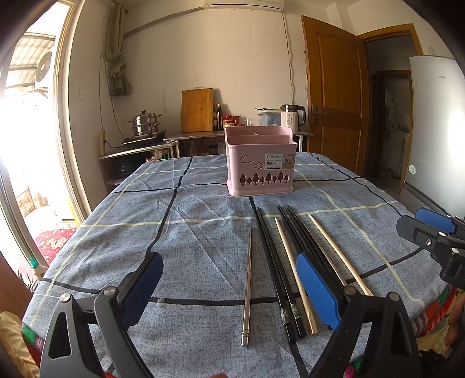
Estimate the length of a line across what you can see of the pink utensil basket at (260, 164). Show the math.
True size ~ 14.6 cm
Edge pixels: (226, 162), (295, 160)
Size in pixels = sqrt((295 - 226)**2 + (162 - 160)**2) = 69 px
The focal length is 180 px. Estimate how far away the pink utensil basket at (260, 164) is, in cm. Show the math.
Depth = focal length * true size / size in pixels = 180 * 14.6 / 69 = 38.1 cm
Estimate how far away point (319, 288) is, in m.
0.07
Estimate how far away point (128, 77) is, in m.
1.29
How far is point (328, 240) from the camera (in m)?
0.23
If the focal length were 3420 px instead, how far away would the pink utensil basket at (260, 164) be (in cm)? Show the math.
Depth = focal length * true size / size in pixels = 3420 * 14.6 / 69 = 723.7 cm
